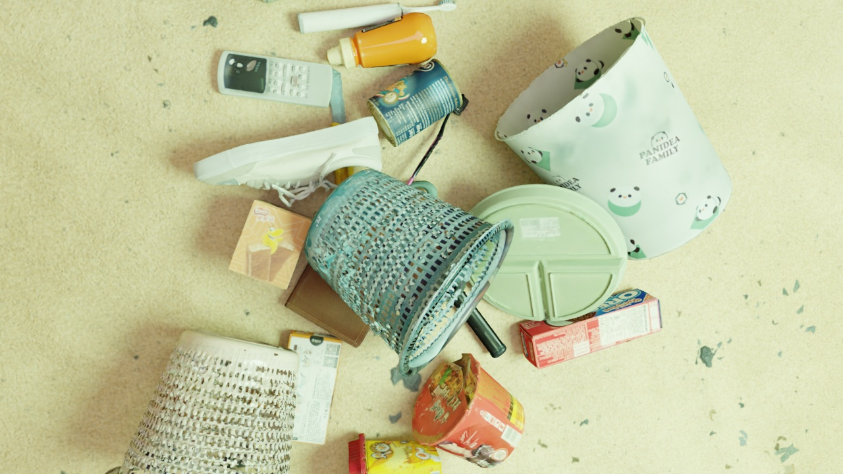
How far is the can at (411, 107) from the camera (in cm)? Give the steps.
Opposite edges: (379, 128), (453, 80)
Actual size: about 12.0 cm
Size in the image = sqrt((453 - 379)^2 + (128 - 80)^2) = 88 px
Focal length: about 600 px
Distance from the camera = focal length * actual size / size in the image = 600 * 12.0 / 88 = 81.8 cm
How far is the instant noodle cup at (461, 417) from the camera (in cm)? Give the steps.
Opposite edges: (426, 380), (506, 459)
Actual size: about 15.7 cm
Size in the image = sqrt((506 - 426)^2 + (459 - 380)^2) = 112 px
Distance from the camera = focal length * actual size / size in the image = 600 * 15.7 / 112 = 84.1 cm
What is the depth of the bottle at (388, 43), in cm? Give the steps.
Opposite edges: (330, 64), (435, 29)
Actual size: about 15.0 cm
Size in the image = sqrt((435 - 330)^2 + (64 - 29)^2) = 111 px
Distance from the camera = focal length * actual size / size in the image = 600 * 15.0 / 111 = 81.1 cm
